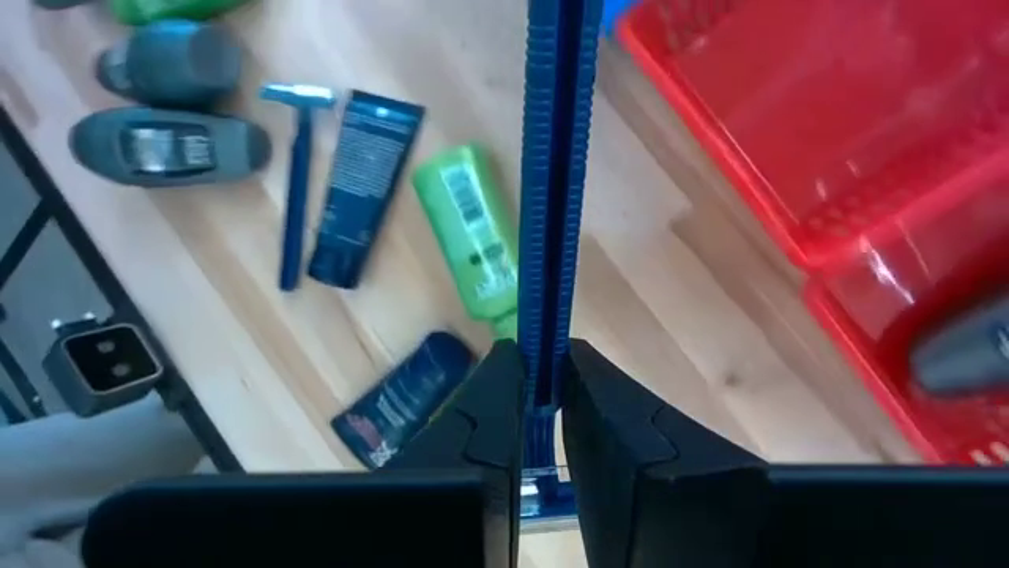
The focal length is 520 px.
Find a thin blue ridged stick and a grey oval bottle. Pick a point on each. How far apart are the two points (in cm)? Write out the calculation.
Thin blue ridged stick: at (551, 188), depth ≈ 8.6 cm
Grey oval bottle: at (964, 351), depth ≈ 18.4 cm
Difference across the image ≈ 16.5 cm
Depth difference = 18.4 - 8.6 = 9.8 cm
Total distance = √(difference across the image² + depth difference²) = √(16.5² + 9.8²) = 19.2 cm
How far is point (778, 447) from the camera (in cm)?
23.0
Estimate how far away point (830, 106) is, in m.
0.206
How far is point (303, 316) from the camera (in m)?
0.306
